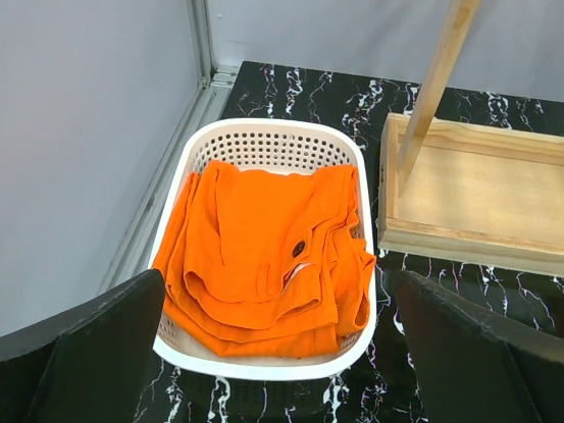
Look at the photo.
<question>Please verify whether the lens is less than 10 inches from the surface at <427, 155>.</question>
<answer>Nope</answer>
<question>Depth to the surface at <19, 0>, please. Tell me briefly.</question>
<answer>Its depth is about 13.9 inches.</answer>
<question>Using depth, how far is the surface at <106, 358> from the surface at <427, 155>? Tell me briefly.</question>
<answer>Estimated: 25.3 inches.</answer>
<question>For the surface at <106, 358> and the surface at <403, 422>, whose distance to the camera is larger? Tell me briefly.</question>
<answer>The surface at <403, 422> is more distant.</answer>
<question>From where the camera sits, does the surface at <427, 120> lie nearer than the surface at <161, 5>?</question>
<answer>Yep</answer>
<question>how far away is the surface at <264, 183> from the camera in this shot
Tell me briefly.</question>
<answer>21.0 inches from the camera.</answer>
